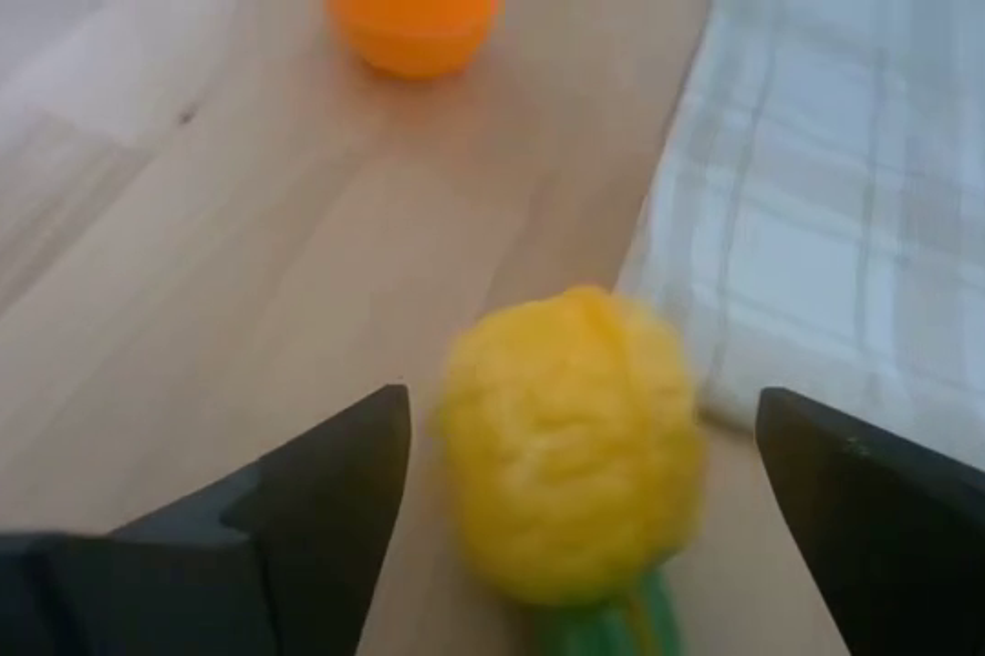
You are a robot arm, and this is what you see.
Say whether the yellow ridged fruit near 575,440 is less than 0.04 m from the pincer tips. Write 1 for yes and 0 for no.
1
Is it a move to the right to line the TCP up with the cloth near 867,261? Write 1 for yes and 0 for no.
1
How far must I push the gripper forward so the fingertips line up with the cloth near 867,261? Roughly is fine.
0.07 m
